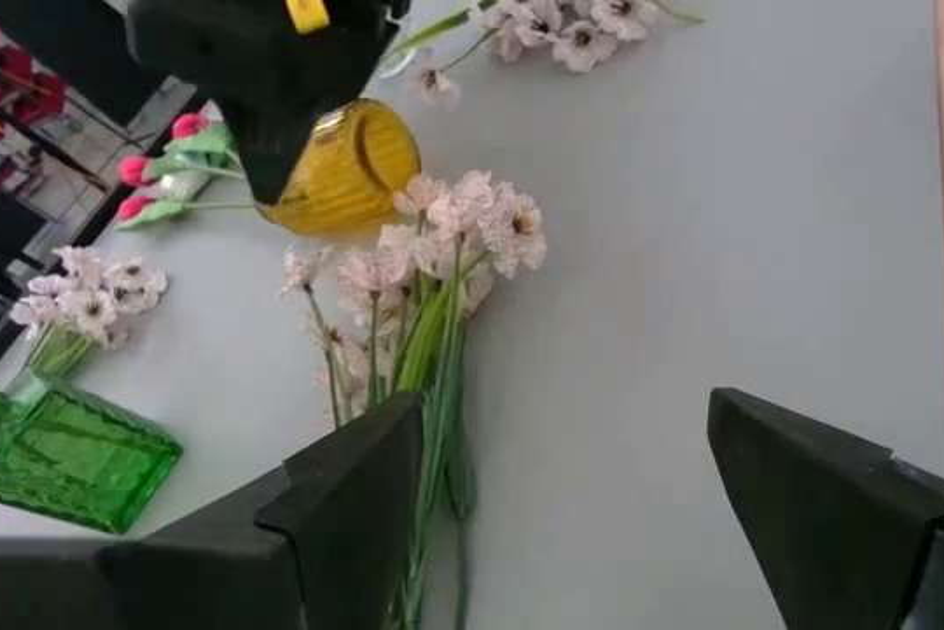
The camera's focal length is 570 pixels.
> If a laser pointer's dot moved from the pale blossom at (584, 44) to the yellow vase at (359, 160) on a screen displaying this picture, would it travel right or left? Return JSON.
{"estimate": "left"}
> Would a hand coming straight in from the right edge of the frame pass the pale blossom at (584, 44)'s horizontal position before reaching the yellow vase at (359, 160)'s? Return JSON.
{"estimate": "yes"}
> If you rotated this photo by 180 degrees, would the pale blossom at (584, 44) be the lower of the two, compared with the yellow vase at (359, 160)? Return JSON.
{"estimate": "yes"}
